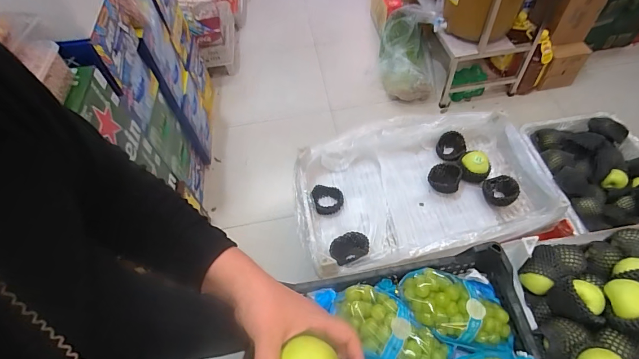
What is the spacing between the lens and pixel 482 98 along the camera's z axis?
1.855 metres

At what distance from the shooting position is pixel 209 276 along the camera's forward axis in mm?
388

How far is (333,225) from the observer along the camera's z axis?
1.008m

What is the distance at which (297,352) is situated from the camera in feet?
1.111

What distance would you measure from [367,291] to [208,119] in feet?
4.864

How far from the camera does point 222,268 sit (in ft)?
1.259

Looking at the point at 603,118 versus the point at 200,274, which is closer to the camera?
the point at 200,274

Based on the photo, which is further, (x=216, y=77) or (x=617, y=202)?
(x=216, y=77)

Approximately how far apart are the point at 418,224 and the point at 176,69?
3.771 feet

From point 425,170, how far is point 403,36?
40.88 inches

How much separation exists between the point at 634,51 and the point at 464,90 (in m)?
1.177

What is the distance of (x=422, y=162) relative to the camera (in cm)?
109.9

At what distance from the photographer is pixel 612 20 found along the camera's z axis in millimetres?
1824

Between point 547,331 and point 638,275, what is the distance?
189 millimetres

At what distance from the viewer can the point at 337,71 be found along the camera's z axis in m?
2.141

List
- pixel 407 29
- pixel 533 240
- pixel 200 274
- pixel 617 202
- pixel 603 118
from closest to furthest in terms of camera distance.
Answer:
pixel 200 274, pixel 533 240, pixel 617 202, pixel 603 118, pixel 407 29

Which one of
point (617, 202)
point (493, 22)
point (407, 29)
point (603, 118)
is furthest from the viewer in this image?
point (407, 29)

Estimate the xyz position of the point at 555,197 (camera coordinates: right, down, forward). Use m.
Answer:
(0.639, 0.050, 0.916)

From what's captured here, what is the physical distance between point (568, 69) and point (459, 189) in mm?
1236

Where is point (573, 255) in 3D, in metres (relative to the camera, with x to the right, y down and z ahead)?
(0.527, 0.157, 0.699)

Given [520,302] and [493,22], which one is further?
[493,22]

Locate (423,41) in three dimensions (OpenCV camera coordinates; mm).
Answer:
(577, -761, 1925)

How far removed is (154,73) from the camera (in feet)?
4.350
